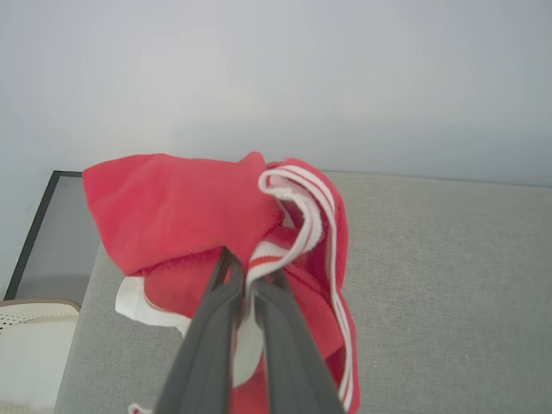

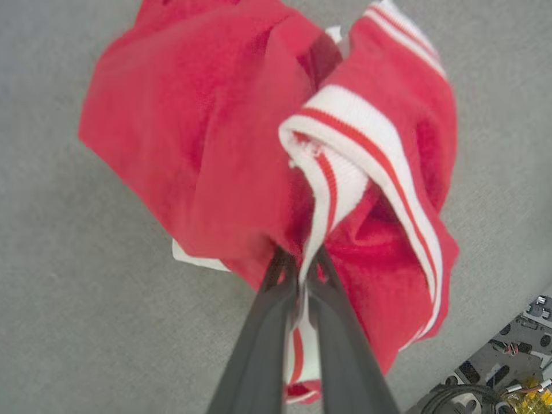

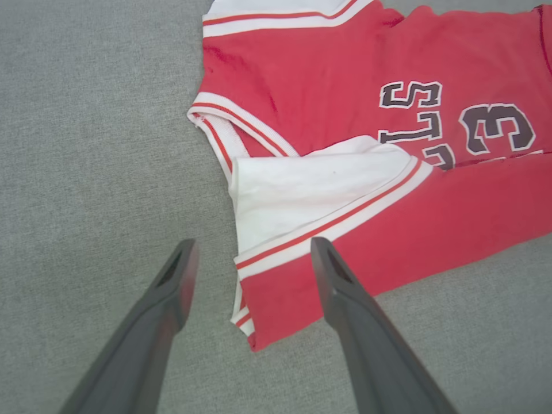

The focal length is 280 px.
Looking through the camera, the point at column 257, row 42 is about 22.1 cm away.
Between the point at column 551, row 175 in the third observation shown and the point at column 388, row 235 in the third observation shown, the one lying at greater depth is the point at column 551, row 175 in the third observation shown.
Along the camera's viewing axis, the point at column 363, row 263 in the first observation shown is 33.5 cm out.
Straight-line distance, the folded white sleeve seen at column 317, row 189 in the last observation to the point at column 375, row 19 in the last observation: 18.3 cm.
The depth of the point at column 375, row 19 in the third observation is 25.2 cm.
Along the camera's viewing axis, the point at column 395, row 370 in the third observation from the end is 29.7 cm out.
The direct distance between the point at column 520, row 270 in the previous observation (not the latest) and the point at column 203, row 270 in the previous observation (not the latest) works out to 29.8 cm.
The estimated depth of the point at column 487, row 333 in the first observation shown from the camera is 31.3 cm.
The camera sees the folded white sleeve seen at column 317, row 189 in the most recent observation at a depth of 18.6 cm.
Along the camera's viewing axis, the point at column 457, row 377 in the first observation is 29.6 cm out.
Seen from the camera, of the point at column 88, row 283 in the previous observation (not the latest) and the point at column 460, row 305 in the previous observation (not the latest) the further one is the point at column 460, row 305 in the previous observation (not the latest).
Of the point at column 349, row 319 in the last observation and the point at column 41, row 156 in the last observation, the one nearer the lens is the point at column 349, row 319 in the last observation.
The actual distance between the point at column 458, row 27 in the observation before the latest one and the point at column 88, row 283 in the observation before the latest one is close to 34.6 cm.
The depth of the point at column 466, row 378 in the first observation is 29.6 cm.
